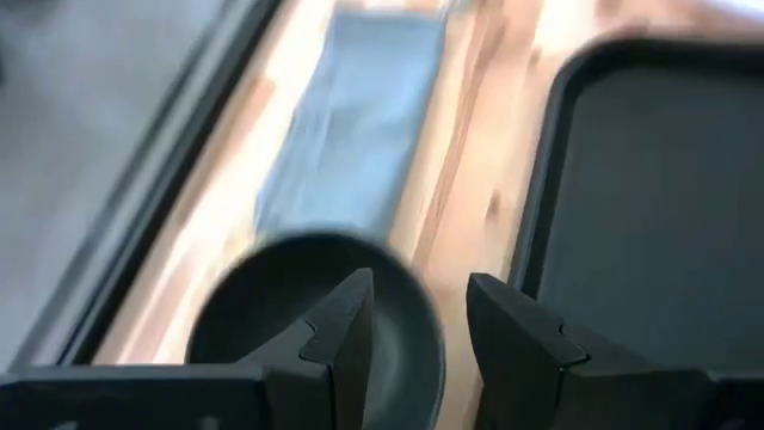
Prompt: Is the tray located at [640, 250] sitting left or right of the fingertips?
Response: Pretty sure it's right.

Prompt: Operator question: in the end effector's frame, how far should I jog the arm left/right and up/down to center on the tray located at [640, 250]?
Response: You'd move 182 mm right and 66 mm down.

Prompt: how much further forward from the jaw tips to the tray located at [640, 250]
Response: Approx. 168 mm.

